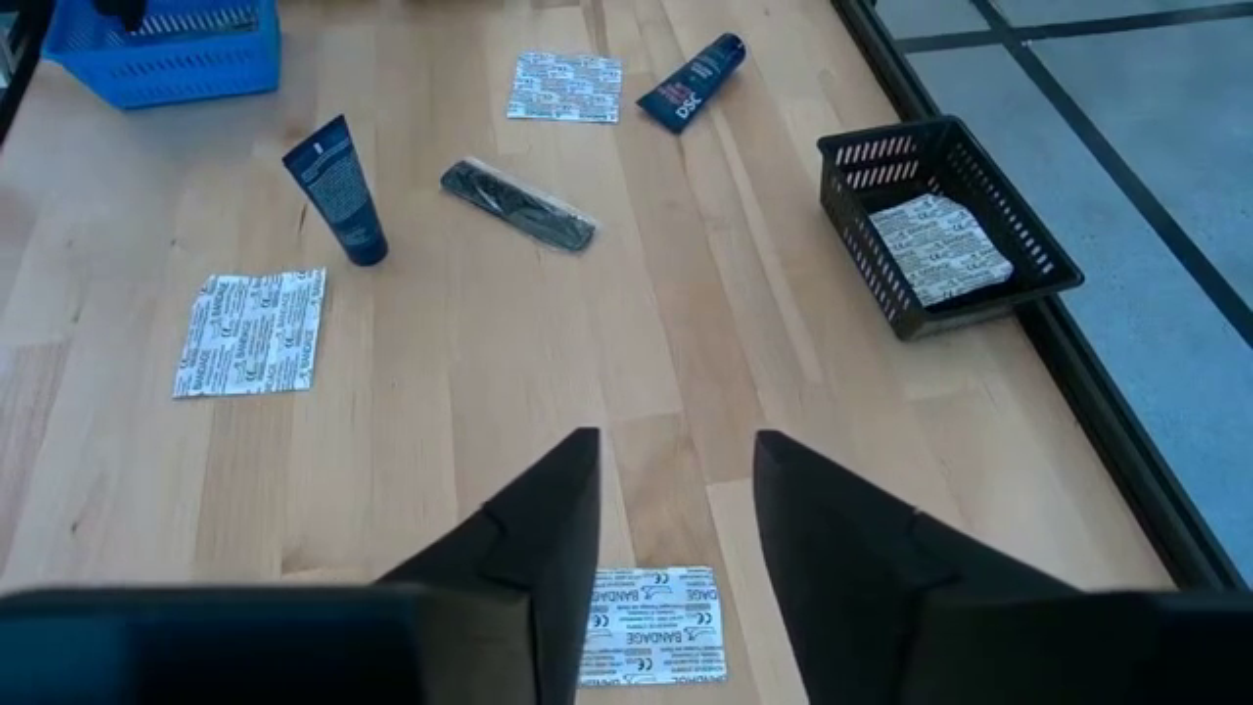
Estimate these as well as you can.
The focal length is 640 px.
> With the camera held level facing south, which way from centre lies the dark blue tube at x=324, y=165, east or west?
east
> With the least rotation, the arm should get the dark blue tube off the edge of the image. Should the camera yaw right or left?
right
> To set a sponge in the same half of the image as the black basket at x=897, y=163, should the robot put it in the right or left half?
right
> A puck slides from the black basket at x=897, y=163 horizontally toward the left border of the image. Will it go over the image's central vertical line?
yes
